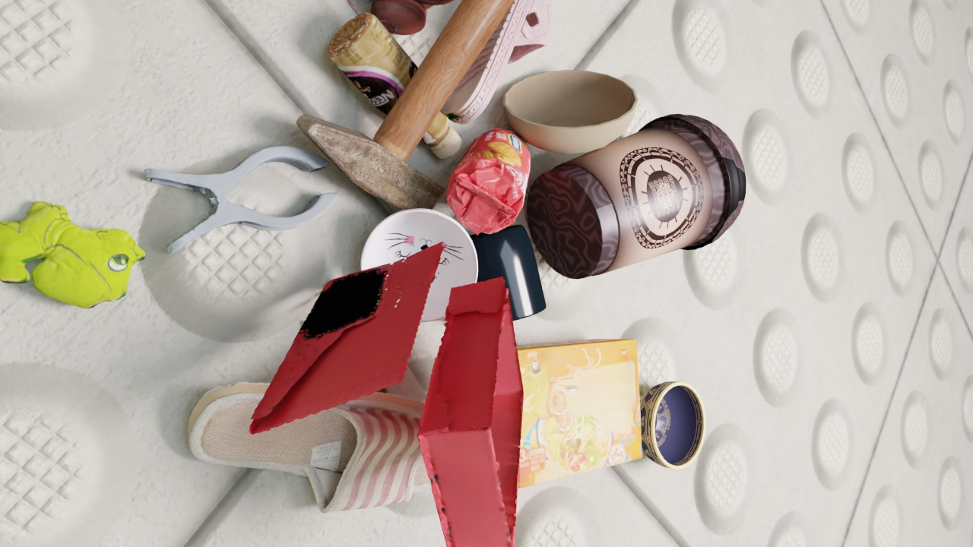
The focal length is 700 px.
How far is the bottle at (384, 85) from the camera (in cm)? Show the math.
Edge pixels: (342, 25), (455, 153)
Real size ≈ 17.4 cm
Apparent size = √((455 - 342)² + (153 - 25)²) = 171 px
Distance = focal length × real size / apparent size = 700 × 17.4 / 171 = 71.2 cm
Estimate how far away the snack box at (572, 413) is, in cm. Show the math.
Edge pixels: (580, 342), (580, 473)
Real size ≈ 15.1 cm
Apparent size = 473 - 342 = 131 px
Distance = focal length × real size / apparent size = 700 × 15.1 / 131 = 80.7 cm
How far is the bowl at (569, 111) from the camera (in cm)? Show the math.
Edge pixels: (503, 104), (636, 104)
Real size ≈ 15.5 cm
Apparent size = 636 - 503 = 133 px
Distance = focal length × real size / apparent size = 700 × 15.5 / 133 = 81.6 cm
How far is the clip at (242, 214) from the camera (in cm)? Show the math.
Edge pixels: (145, 171), (336, 195)
Real size ≈ 17.1 cm
Apparent size = √((336 - 145)² + (195 - 171)²) = 193 px
Distance = focal length × real size / apparent size = 700 × 17.1 / 193 = 62.0 cm
